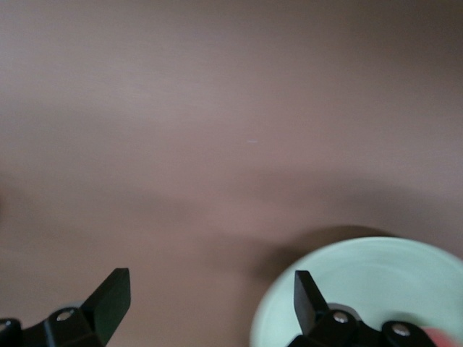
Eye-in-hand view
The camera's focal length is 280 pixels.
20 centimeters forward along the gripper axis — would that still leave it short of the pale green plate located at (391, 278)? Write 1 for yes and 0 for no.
0

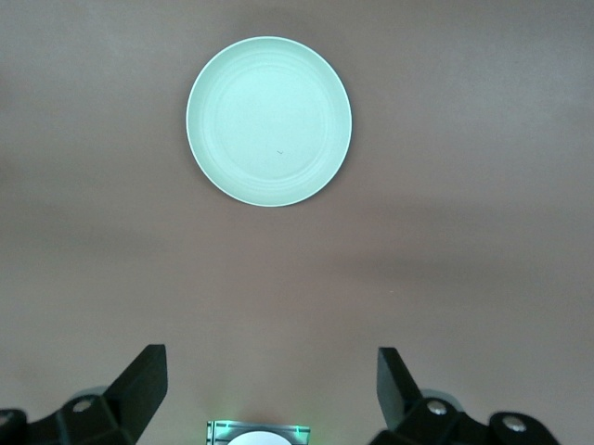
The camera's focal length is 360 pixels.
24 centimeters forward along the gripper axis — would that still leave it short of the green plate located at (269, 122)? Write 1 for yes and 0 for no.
1

